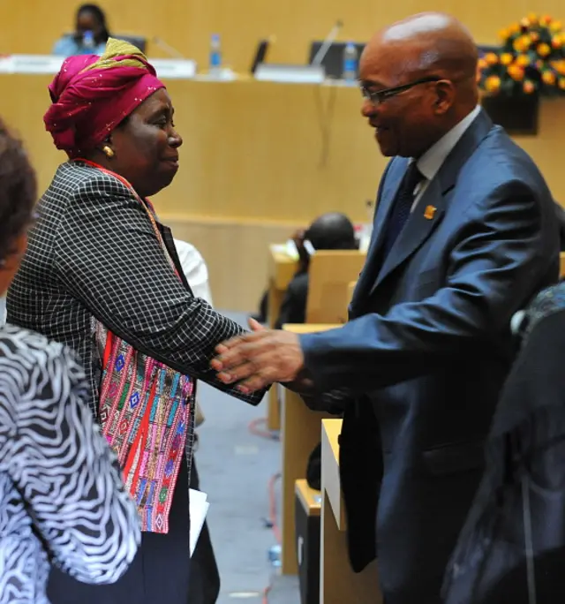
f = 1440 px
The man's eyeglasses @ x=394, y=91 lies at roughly 2603 millimetres from the camera.
